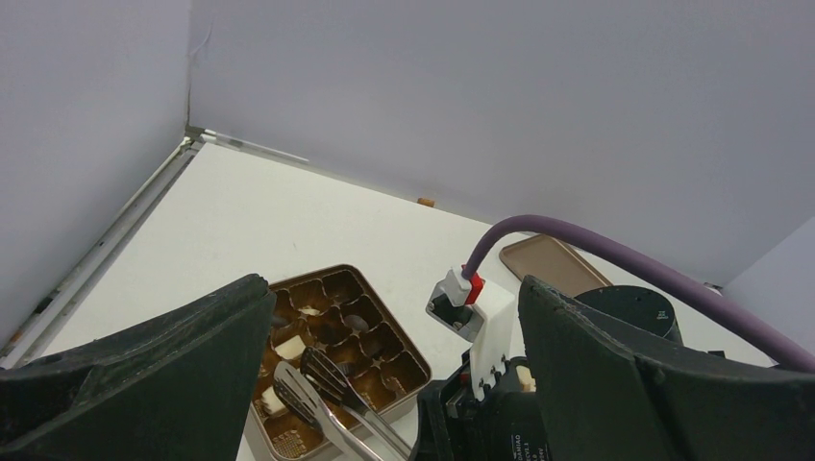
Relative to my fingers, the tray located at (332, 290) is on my left.
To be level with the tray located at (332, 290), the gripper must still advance 188 mm.
